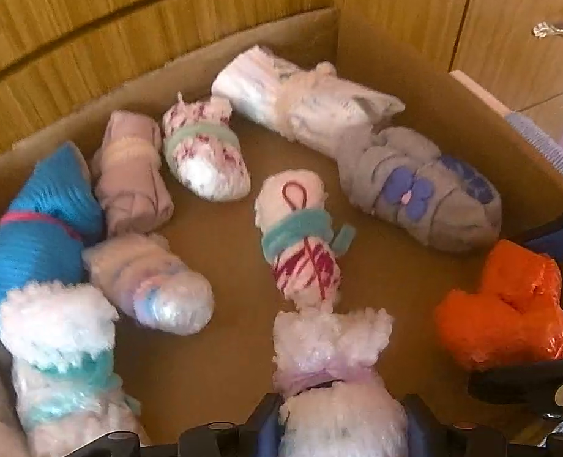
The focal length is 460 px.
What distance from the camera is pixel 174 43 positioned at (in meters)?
0.209

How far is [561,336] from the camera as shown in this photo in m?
0.124

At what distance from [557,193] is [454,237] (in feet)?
0.150

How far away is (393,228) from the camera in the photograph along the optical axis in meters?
0.198

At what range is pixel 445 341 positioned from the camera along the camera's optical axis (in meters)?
0.145

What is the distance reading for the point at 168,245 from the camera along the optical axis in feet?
0.659

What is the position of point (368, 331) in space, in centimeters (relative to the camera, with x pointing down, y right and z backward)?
(3.2, 2.7, -13.8)

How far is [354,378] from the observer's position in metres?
0.132

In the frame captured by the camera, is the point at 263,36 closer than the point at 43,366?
No

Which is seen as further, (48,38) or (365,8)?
(365,8)

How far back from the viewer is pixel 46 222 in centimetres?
16.7

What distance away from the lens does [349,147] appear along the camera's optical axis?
0.191 m

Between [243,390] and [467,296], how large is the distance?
0.089 meters

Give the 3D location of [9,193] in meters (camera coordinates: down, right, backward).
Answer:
(-0.023, -0.138, -0.202)

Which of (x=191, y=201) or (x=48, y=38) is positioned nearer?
(x=48, y=38)

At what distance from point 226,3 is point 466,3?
0.605 feet

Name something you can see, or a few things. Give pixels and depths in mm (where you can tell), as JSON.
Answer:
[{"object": "blue knitted roll", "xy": [41, 229], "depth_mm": 164}, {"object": "teal band", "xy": [298, 229]}, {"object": "lilac band", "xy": [328, 377]}, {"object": "open cardboard box", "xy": [286, 45], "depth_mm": 236}]

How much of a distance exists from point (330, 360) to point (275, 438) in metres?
0.029
